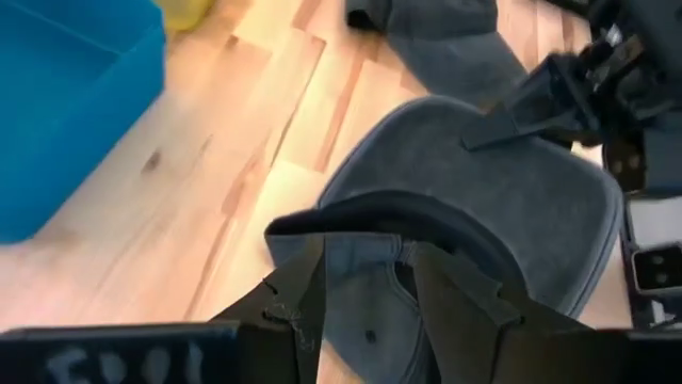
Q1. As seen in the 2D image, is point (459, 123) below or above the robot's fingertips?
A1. above

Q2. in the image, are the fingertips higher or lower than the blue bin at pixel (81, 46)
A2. lower

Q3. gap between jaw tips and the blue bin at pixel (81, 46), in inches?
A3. 12.8 inches

